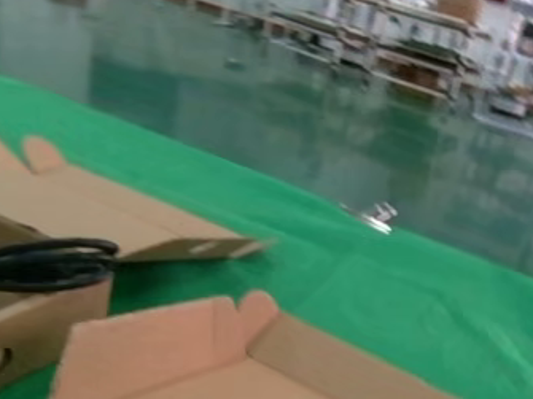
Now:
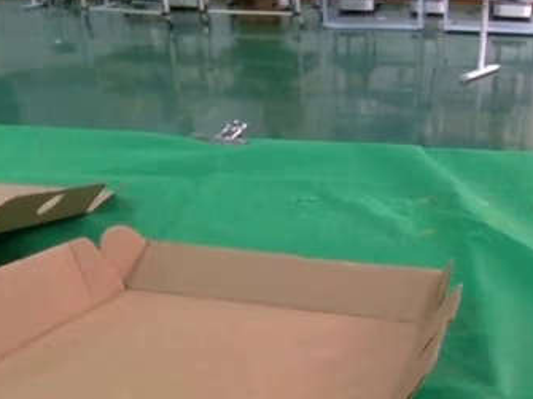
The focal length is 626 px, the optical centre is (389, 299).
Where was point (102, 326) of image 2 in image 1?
[217, 395]
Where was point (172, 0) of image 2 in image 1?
[343, 54]
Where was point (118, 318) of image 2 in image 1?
[233, 390]
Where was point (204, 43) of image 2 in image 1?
[357, 99]
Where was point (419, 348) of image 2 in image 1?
out of view
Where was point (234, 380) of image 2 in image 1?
out of view
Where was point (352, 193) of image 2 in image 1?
[484, 321]
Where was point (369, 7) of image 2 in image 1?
[520, 112]
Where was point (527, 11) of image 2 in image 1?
out of view
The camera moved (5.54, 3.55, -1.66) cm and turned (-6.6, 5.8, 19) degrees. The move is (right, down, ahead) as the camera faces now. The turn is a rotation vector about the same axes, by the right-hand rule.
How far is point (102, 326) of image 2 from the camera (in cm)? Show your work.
Same point in image 1: (217, 395)
Lens distortion: small
Without the rotation = (217, 395) rotated by (6.6, -5.8, -19) degrees = (181, 387)
Parallax in x = 181 - 102 = 79 px
Pixels from centre = 181 - 389 = -208 px
Depth = (focal length × move right - pixels from centre × move ahead) / parallax = (626 × 5.54 - (-208) × (-1.66)) / 79 = (3468.04 - 345.28) / 79 = 3122.76 / 79 = 39.5 cm
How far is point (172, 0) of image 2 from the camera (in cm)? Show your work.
Same point in image 1: (343, 54)
Lens distortion: small
Without the rotation = (343, 54) rotated by (6.6, -5.8, -19) degrees = (180, 4)
Parallax in x = 180 - 172 = 8 px, too small to triangulate
Estimated depth ≈ 362.2 cm
